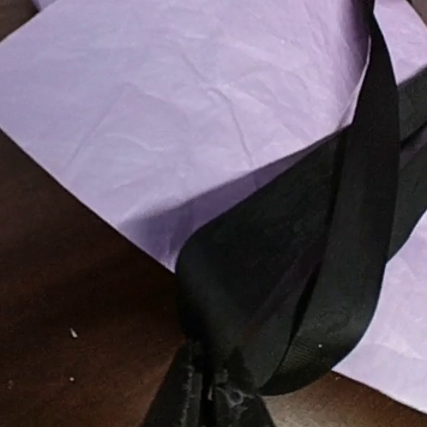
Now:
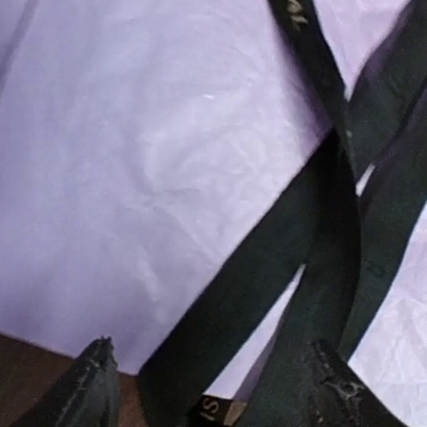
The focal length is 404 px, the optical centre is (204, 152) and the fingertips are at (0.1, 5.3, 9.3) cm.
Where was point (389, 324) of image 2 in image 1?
[392, 289]
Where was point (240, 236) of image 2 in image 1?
[280, 154]
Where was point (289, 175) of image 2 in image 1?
[325, 132]
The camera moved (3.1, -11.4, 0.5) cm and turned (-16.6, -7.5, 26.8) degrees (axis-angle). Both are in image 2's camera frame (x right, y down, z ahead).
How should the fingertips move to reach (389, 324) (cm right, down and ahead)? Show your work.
Match in image 1: (392, 289)
Lens distortion: too large to triangulate
Estimated depth ≈ 14.5 cm
Right of the camera ≈ 7.7 cm
Down from the camera ≈ 7.1 cm
From the fingertips = (right, down, depth) - fingertips = (7.7, 7.1, 14.5) - (0.1, 5.3, 9.3) = (7.6, 1.8, 5.2) cm
Between the fingers? no
